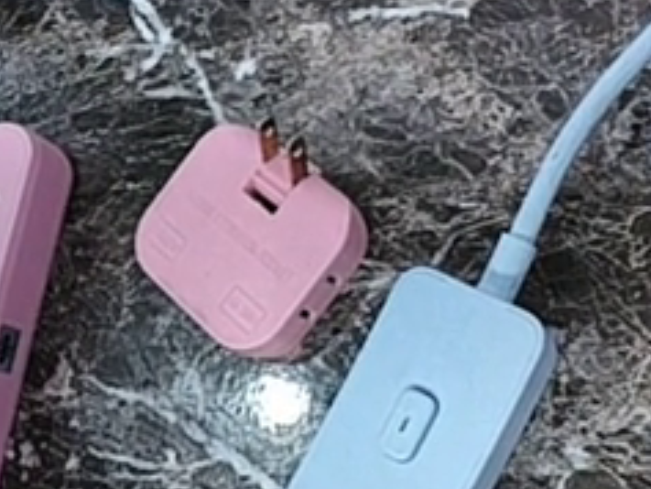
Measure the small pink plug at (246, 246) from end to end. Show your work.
Physical span ≈ 5.7 cm
Opposite edges: (196, 319), (307, 161)
Apparent span = √((307 - 196)² + (319 - 161)²) = 193 px
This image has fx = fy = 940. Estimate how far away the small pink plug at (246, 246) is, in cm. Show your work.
Depth = focal length × physical span / apparent span = 940 × 5.7 / 193 = 27.8 cm
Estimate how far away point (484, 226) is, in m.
0.26
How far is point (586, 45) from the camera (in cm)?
26.1
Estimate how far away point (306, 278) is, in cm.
26.6
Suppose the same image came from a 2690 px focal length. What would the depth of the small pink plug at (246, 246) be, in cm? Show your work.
Depth = focal length × physical span / apparent span = 2690 × 5.7 / 193 = 79.4 cm
